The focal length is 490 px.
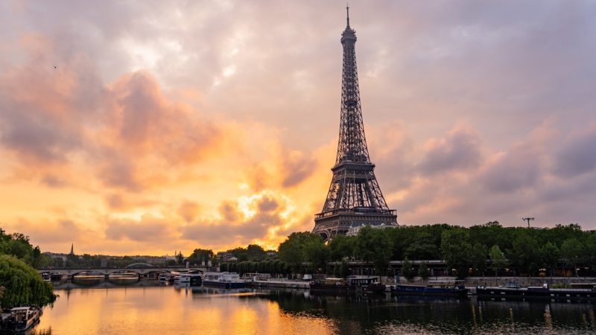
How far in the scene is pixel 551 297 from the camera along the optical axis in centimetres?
7312

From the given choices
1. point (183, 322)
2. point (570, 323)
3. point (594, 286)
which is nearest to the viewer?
point (570, 323)

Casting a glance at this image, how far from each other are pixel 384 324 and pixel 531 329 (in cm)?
1500

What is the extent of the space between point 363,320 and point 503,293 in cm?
3202

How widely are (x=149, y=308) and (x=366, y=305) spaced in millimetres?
34475

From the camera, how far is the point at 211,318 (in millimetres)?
65000

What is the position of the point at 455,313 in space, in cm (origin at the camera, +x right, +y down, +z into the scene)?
(2006, 1855, 6219)

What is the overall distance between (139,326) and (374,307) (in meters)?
32.7

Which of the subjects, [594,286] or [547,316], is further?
[594,286]

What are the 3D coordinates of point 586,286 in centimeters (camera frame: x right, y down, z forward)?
(4411, 1827, 7462)

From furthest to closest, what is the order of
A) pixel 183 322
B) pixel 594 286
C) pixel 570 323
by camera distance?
pixel 594 286
pixel 183 322
pixel 570 323

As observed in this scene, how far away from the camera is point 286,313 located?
67.4m

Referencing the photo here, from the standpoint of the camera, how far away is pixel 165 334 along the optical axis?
51781 millimetres

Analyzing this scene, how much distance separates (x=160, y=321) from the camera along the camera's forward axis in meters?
61.8

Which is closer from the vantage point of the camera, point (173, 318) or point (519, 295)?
point (173, 318)

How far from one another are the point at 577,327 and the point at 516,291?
28752 millimetres

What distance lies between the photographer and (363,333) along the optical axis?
49031 mm

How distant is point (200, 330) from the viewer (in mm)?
54781

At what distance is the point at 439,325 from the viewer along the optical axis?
5303 cm

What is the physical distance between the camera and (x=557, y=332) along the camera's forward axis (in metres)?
46.5

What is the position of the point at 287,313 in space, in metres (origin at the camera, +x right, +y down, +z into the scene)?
(-1.51, 20.33, 68.19)

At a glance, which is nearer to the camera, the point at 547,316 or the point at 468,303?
the point at 547,316

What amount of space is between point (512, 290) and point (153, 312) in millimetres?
55519
